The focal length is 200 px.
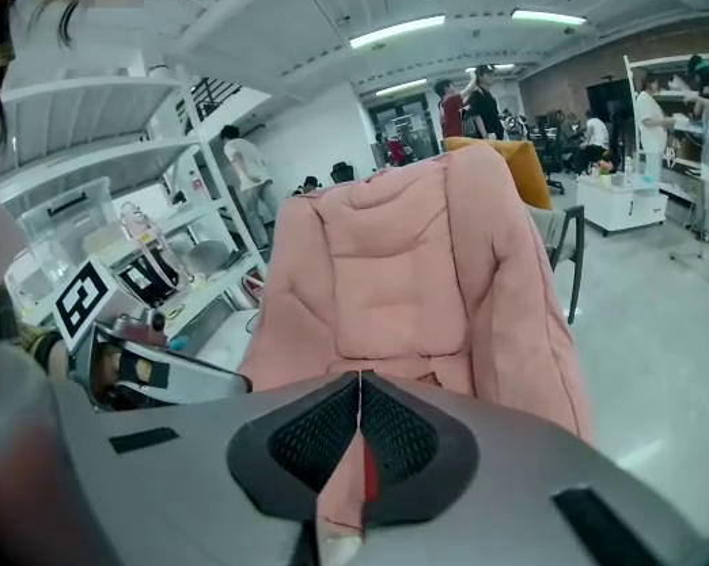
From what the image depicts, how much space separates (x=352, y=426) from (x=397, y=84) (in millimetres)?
5677

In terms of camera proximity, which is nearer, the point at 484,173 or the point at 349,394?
the point at 349,394

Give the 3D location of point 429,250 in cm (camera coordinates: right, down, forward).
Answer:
(19.0, -8.1, 49.1)

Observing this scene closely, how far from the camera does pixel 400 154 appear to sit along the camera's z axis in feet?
12.963

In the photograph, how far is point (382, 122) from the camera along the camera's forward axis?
388.6 centimetres

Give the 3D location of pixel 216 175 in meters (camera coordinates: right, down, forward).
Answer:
(-0.848, -0.639, 1.022)

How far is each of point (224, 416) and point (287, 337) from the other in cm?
43.3

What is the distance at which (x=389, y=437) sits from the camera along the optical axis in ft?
0.267

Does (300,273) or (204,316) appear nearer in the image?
(300,273)

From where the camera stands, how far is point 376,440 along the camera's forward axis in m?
0.090

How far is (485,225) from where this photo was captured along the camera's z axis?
357 millimetres

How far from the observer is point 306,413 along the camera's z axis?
0.072m

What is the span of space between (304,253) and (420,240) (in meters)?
0.315

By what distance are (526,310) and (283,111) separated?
539.1 cm

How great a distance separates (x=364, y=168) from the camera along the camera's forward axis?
159.95 inches

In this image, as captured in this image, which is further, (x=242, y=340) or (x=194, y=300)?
(x=242, y=340)

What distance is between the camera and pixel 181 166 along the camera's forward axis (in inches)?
39.93
